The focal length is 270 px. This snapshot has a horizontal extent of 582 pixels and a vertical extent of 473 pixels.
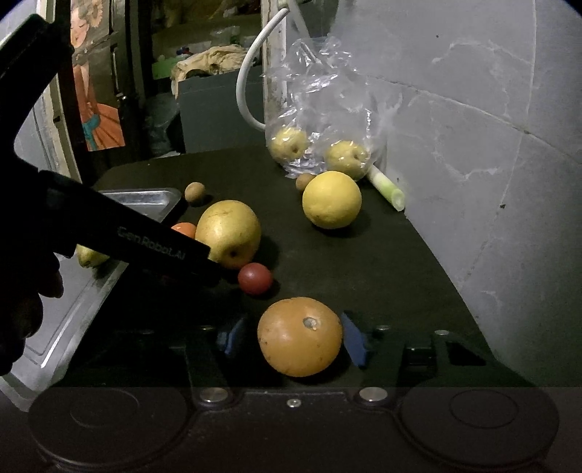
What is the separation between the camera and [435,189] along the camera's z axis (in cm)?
23.6

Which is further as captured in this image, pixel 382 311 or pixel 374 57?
pixel 374 57

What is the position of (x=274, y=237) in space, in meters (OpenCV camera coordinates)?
(-0.020, -0.013, 0.267)

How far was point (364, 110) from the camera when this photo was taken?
12.37 inches

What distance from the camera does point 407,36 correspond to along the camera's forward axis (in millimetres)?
212

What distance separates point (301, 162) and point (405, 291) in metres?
0.241

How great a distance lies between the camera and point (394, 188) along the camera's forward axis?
30.4 cm

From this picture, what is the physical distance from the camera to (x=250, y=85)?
3.100 ft

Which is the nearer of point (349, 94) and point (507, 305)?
point (507, 305)

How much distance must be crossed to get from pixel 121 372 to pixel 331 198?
21.5cm

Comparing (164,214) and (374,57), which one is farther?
(374,57)

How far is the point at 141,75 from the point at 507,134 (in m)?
1.942

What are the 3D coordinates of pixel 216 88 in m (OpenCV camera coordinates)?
(-0.315, -0.651, 0.923)

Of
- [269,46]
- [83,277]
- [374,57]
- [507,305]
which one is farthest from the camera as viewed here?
[269,46]

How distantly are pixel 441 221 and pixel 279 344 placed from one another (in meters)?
0.192

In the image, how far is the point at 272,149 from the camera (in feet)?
1.265

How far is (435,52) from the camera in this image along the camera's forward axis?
17.8cm

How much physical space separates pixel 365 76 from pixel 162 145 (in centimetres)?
155.6

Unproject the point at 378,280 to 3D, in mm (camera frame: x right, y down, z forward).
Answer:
(71, 25, 220)

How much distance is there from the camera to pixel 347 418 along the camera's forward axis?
0.154 ft

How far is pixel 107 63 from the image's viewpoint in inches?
39.05

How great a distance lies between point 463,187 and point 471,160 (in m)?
0.025

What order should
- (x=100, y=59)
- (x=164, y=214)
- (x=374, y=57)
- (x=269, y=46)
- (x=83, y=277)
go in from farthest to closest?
1. (x=100, y=59)
2. (x=269, y=46)
3. (x=374, y=57)
4. (x=164, y=214)
5. (x=83, y=277)
